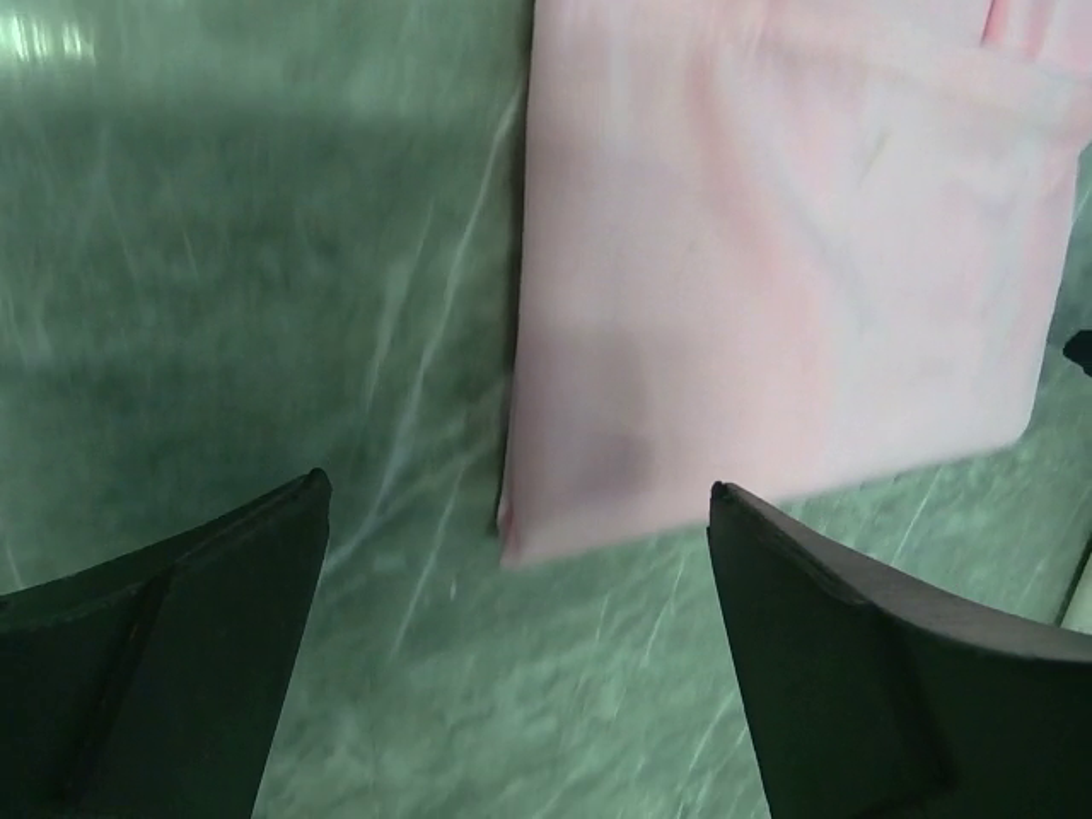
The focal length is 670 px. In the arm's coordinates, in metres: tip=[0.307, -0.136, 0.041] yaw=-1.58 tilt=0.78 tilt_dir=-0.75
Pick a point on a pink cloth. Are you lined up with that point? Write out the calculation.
Pink cloth: at (802, 203)
Going straight down, the gripper lands at: (454, 448)
Offset right in the image ≈ 0.113 m
Offset up in the image ≈ 0.060 m
Image right, in the arm's axes = (cos(yaw), sin(yaw)) = (cos(-1.58), sin(-1.58)) = (-0.009, -1.000)
Image up, in the arm's axes = (-sin(yaw), cos(yaw)) = (1.000, -0.009)
Move = offset right × image right + offset up × image up = 0.113 × (-0.009, -1.000) + 0.060 × (1.000, -0.009) = (0.059, -0.114) m
Target = tip + move = (0.307, -0.136) + (0.059, -0.114) = (0.366, -0.250) m
Length of the move = √(0.059² + (-0.114)²) = 0.128 m
Lined up (within 0.02 m)? 0.128 ≥ 0.02, so no
